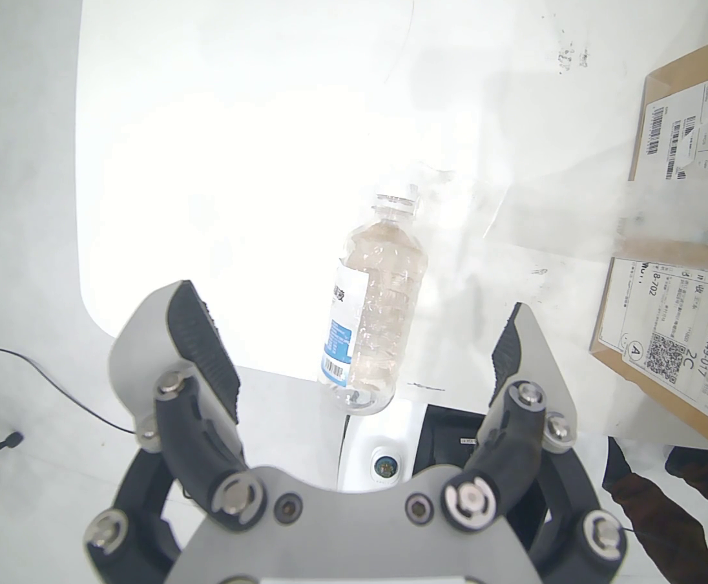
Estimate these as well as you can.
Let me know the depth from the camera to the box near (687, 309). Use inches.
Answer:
7.3
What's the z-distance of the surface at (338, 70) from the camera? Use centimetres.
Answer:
23.7
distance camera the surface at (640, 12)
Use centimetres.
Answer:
20.4
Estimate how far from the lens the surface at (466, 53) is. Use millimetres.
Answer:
225
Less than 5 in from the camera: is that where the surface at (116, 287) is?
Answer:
No.
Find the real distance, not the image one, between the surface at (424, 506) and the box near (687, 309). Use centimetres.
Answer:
24.2
